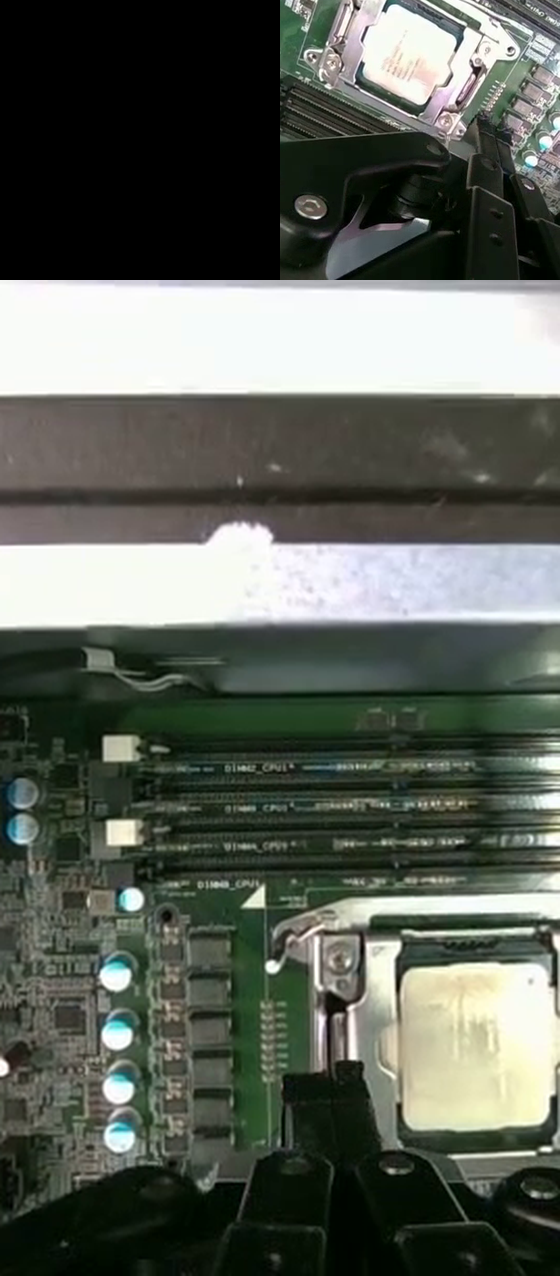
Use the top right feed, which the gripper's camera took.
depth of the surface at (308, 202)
The camera is 7.3 cm from the surface at (308, 202).
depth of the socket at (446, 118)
The camera is 21.1 cm from the socket at (446, 118).
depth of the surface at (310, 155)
The camera is 8.6 cm from the surface at (310, 155).
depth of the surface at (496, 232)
The camera is 8.2 cm from the surface at (496, 232).
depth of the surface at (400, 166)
The camera is 9.9 cm from the surface at (400, 166).
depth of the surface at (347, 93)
The camera is 21.6 cm from the surface at (347, 93).
